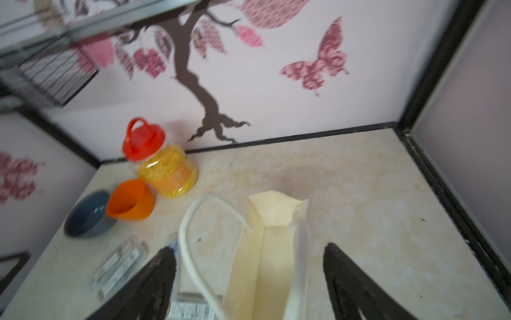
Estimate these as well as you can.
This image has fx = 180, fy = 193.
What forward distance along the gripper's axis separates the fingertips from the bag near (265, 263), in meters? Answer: Estimated 0.197m.
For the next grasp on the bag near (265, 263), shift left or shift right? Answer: right
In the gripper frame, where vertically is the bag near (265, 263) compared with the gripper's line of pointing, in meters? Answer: Should be 0.297m down.
